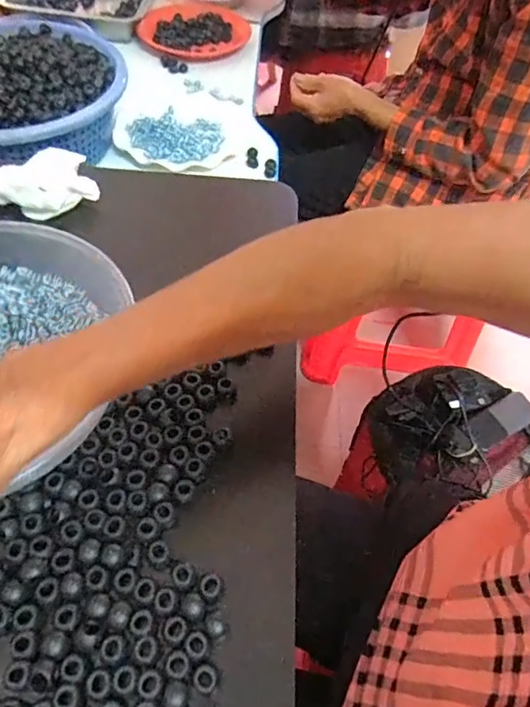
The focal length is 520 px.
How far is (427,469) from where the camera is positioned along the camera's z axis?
805 millimetres

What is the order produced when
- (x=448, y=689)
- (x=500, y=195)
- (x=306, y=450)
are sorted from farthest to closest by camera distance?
(x=306, y=450)
(x=500, y=195)
(x=448, y=689)

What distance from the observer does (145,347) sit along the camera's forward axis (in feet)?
0.809

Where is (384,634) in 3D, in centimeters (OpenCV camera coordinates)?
(8.8, 20.8, 39.3)

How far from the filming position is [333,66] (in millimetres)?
1479

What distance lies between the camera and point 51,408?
0.226 meters

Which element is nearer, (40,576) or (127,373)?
(127,373)

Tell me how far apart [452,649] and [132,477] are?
227 mm

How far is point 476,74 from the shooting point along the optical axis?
712 millimetres

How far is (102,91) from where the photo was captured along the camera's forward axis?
63.8 cm

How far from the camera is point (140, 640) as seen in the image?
288mm

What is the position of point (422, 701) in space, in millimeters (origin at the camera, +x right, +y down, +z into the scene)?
(98, 214, 329)

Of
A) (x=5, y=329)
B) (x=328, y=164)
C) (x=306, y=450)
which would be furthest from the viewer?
(x=306, y=450)

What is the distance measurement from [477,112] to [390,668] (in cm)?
68.9

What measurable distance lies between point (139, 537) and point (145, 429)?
72 millimetres

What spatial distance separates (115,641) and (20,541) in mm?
83

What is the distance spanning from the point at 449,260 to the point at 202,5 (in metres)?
0.975

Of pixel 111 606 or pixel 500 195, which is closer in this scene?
pixel 111 606

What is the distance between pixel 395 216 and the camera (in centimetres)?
30.7

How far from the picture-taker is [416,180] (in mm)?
827

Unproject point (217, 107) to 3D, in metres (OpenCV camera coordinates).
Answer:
(-0.073, -0.377, 0.784)

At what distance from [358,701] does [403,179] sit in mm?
715

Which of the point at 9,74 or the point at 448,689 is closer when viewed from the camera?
the point at 448,689
